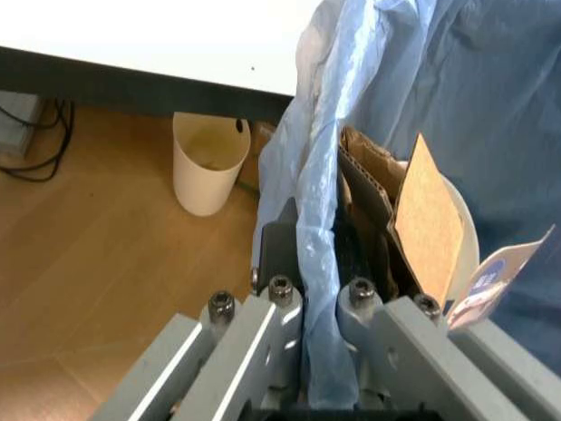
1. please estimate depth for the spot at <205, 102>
The spot at <205, 102> is at a depth of 22.4 centimetres.
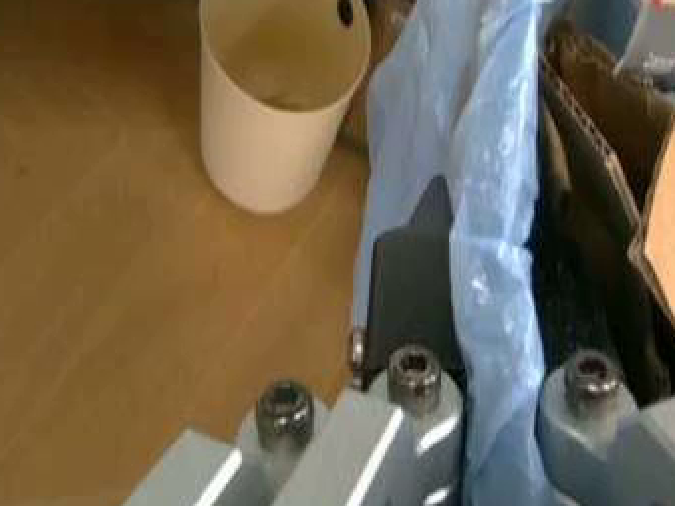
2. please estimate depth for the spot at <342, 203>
The spot at <342, 203> is at a depth of 105.5 centimetres.
